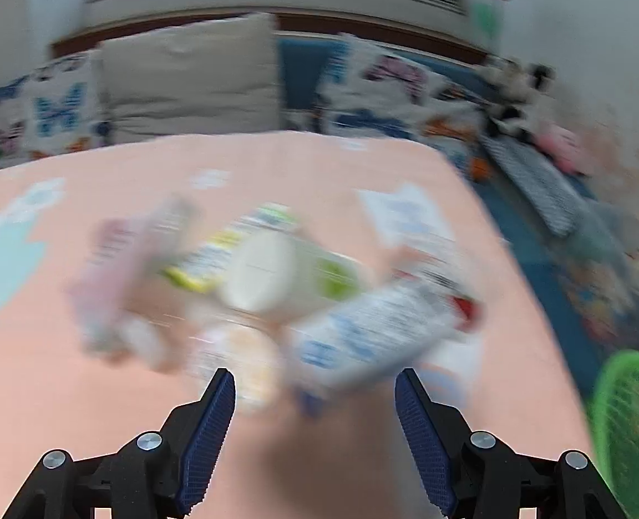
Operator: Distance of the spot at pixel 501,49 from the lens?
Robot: 1196 millimetres
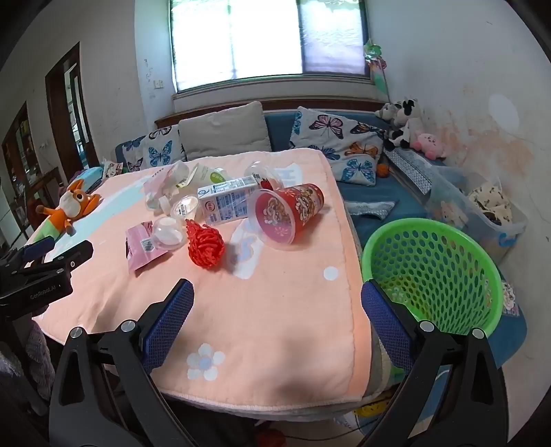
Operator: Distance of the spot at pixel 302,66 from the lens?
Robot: 1675 millimetres
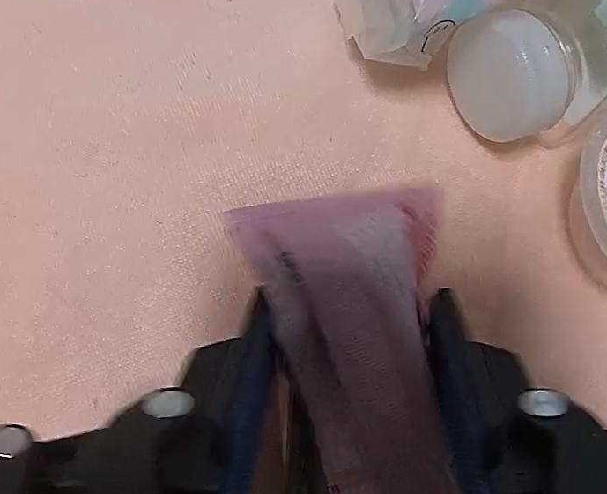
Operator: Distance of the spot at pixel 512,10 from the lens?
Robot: 136 millimetres
